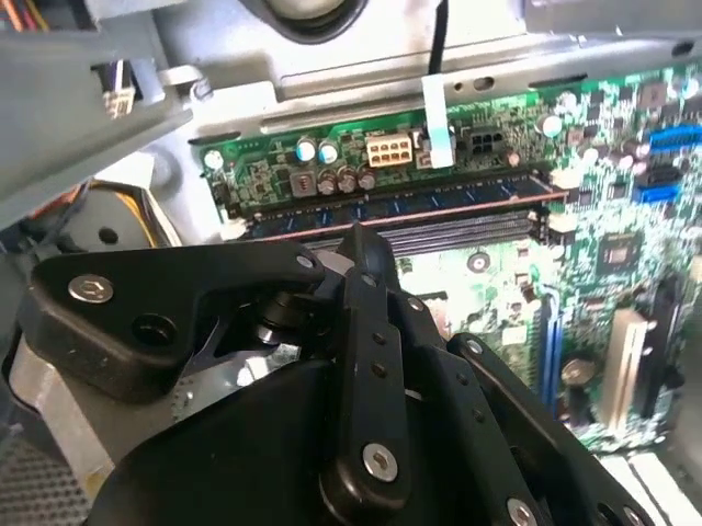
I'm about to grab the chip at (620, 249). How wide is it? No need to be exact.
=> 0.02 metres.
